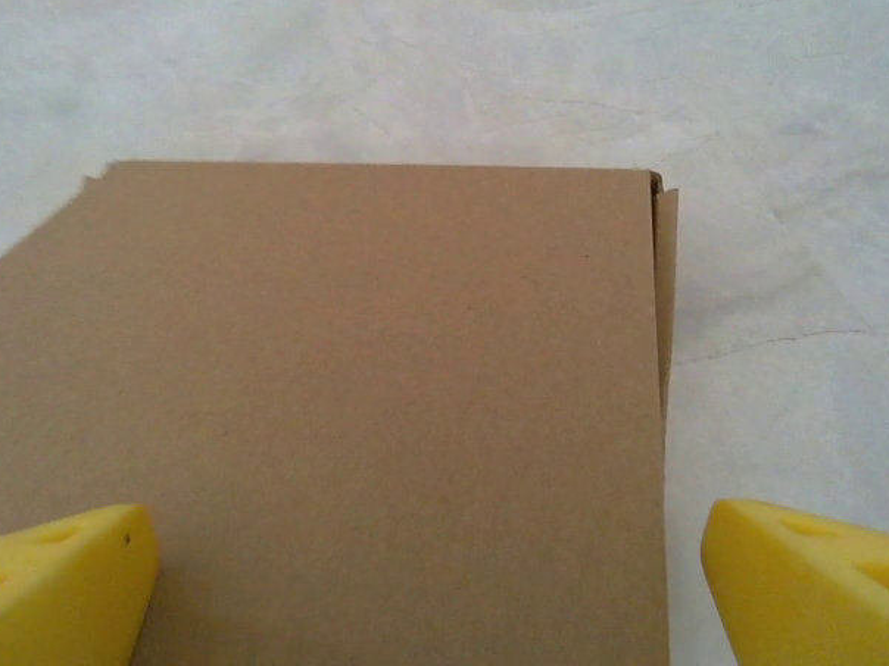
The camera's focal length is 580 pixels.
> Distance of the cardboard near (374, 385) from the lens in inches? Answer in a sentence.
It's about 4.9 inches away.
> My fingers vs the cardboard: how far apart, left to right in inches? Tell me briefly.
Around 0.4 inches left.
